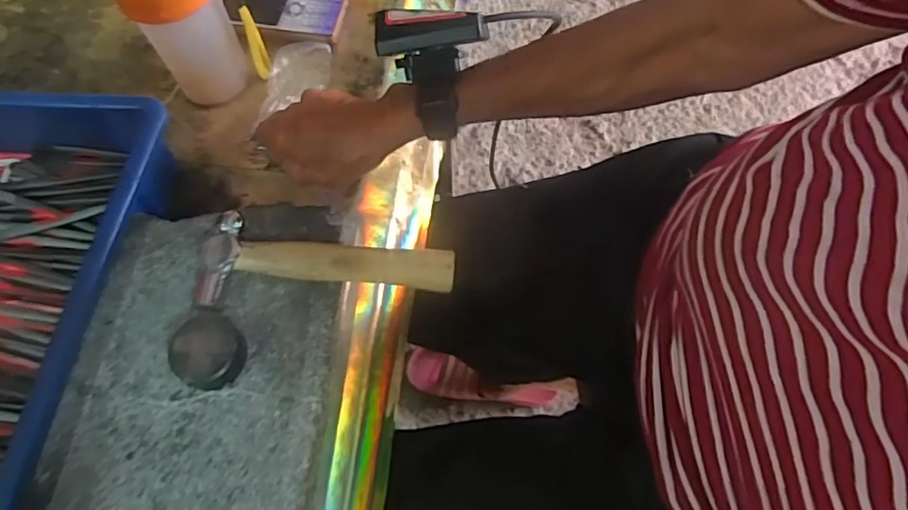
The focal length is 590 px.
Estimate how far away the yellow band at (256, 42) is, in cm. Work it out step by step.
Opposite edges: (242, 4), (267, 79)
Real span ≈ 6.3 cm
Apparent span = √((267 − 242)² + (79 − 4)²) = 79 px
Distance from the camera = focal length × real span / apparent span = 590 × 6.3 / 79 = 47.1 cm
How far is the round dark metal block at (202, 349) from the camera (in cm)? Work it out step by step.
Opposite edges: (207, 308), (207, 391)
Real span ≈ 4.7 cm
Apparent span = 391 − 308 = 83 px
Distance from the camera = focal length × real span / apparent span = 590 × 4.7 / 83 = 33.4 cm
